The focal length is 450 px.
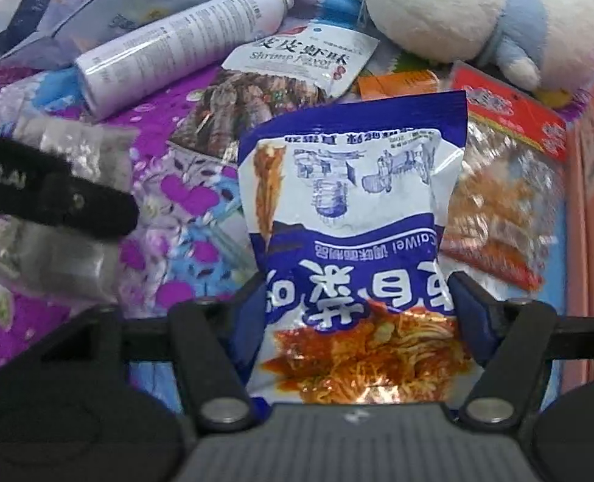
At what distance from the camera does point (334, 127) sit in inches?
7.09

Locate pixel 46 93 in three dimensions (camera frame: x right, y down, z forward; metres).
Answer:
(-0.230, -0.121, 0.347)

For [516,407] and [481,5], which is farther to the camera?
[481,5]

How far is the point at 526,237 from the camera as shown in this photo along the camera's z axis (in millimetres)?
263

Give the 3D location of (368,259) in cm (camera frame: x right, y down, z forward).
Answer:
(2.2, 0.6, 14.2)

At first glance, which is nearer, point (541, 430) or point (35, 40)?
point (541, 430)

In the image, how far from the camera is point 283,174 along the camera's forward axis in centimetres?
17.0

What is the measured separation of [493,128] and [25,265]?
0.30 m

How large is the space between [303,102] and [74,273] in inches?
9.11

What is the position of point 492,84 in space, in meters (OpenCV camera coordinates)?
(0.152, -0.120, 0.313)

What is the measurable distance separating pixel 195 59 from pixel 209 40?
21 millimetres

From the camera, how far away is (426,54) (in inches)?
13.75

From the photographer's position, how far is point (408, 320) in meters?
0.13

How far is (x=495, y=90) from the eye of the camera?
31.1cm

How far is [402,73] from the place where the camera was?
1.175 feet

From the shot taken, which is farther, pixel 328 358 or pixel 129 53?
pixel 129 53

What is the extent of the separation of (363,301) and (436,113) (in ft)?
0.29

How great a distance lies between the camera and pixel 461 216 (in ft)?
0.88

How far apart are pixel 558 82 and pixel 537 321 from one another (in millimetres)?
325

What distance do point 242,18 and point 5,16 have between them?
0.815 feet

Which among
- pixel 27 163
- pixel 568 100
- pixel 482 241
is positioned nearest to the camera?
pixel 27 163

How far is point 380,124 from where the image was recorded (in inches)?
7.00

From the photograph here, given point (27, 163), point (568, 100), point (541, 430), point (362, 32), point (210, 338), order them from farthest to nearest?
point (362, 32) → point (568, 100) → point (27, 163) → point (210, 338) → point (541, 430)
